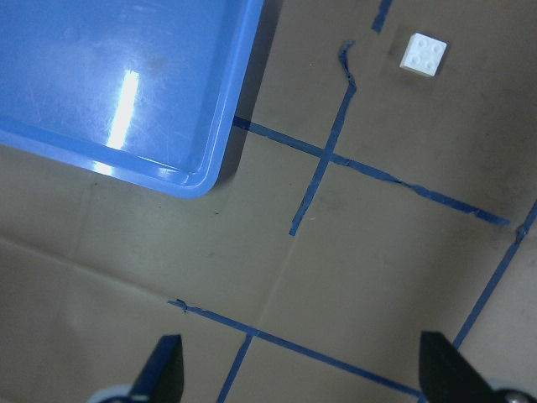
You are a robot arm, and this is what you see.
Q1. The white block width? Answer in a sentence.
A1. Measured across, the white block comes to 1.4 inches.

